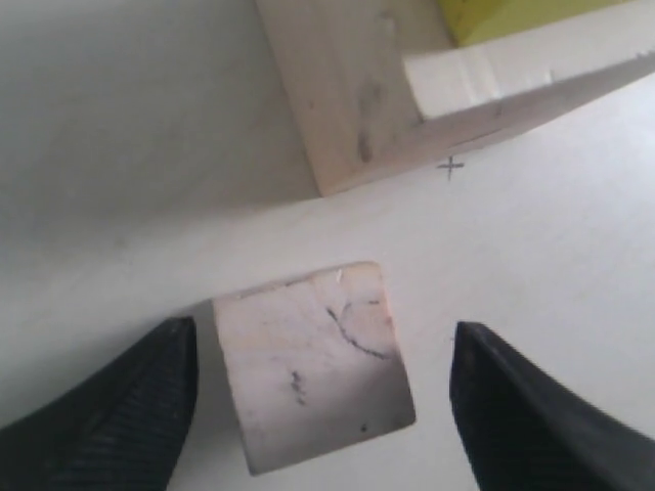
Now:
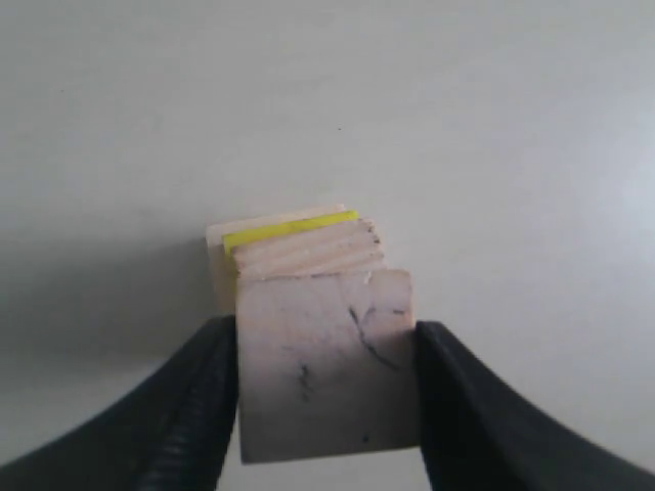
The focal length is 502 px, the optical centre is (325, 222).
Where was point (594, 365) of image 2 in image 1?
out of view
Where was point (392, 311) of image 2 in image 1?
moved
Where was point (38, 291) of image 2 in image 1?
out of view
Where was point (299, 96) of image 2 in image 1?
out of view
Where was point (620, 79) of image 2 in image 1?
out of view
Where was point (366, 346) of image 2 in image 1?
moved
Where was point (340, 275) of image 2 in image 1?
moved
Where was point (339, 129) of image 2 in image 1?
out of view
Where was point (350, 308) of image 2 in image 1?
moved
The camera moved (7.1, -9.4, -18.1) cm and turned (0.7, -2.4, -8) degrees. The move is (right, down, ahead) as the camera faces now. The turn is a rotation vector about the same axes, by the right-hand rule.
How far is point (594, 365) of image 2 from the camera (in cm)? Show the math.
In image 1: out of view, so can't triangulate
Depth ≈ 39.0 cm
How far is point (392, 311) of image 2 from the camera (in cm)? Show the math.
In image 1: it moved, so can't triangulate
Depth ≈ 11.0 cm
